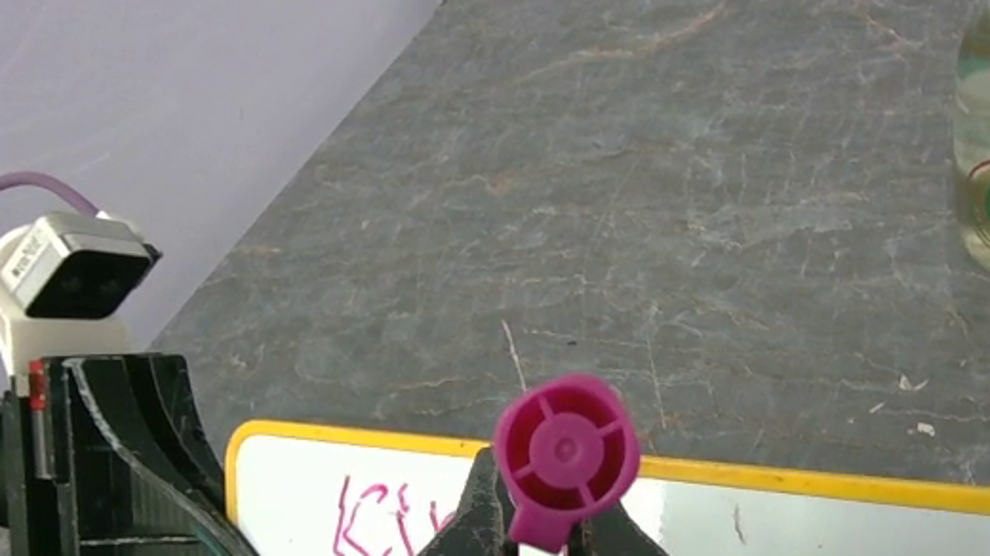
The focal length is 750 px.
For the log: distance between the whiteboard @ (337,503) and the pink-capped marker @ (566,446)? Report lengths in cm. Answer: approx. 20.9 cm
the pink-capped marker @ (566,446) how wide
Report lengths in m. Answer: approx. 0.017 m
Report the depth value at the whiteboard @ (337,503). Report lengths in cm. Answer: approx. 27.7 cm
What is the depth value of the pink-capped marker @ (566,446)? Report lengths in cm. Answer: approx. 8.9 cm
